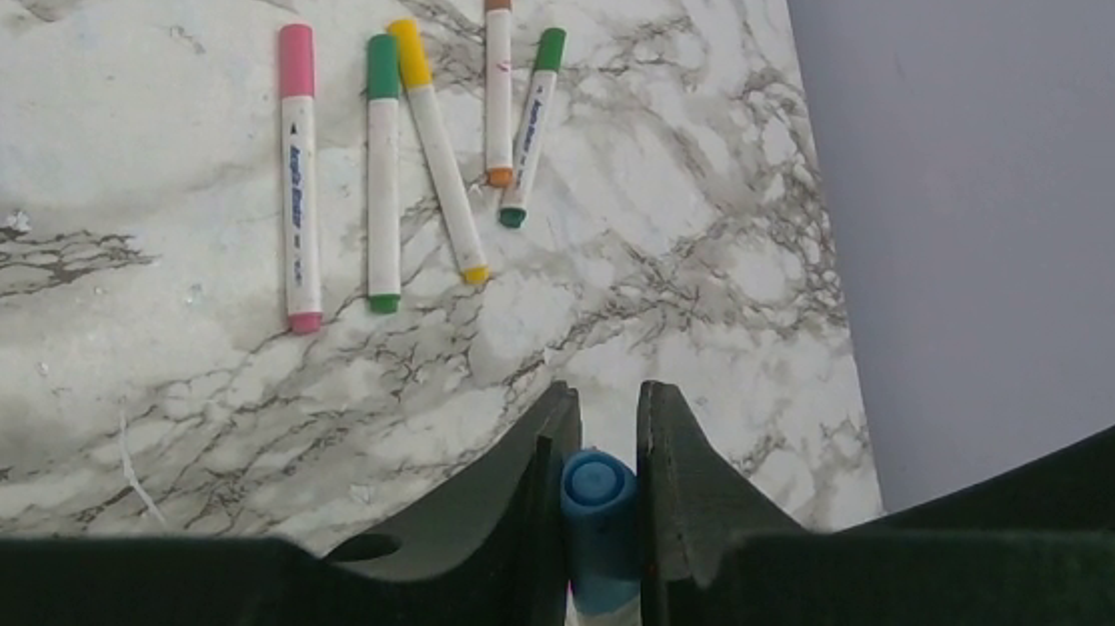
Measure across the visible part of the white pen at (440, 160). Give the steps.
Real size ≈ 12.3 cm
Opposite edges: (400, 20), (476, 283)
Size in the image = √((476 - 400)² + (283 - 20)²) = 274 px
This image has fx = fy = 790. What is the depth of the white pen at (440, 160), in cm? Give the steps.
Depth = focal length × real size / size in the image = 790 × 12.3 / 274 = 35.5 cm
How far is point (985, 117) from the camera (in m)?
0.651
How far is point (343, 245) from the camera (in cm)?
32.2
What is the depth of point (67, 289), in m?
0.244
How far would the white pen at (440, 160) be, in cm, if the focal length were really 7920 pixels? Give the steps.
Depth = focal length × real size / size in the image = 7920 × 12.3 / 274 = 355.5 cm
